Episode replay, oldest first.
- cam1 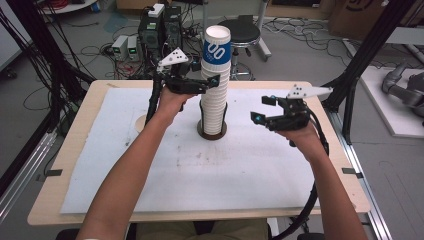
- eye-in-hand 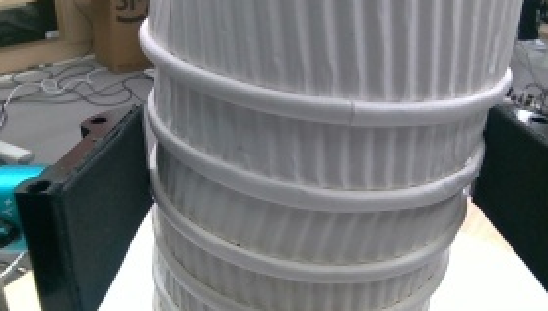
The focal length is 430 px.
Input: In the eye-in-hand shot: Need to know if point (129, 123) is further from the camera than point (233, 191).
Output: Yes
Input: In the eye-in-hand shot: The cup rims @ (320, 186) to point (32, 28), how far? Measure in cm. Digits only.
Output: 273.1
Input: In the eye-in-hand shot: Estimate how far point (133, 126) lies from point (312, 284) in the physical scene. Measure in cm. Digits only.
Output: 4.9
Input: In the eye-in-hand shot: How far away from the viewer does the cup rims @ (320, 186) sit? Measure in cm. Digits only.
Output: 6.4
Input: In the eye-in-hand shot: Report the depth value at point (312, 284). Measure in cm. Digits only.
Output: 7.5
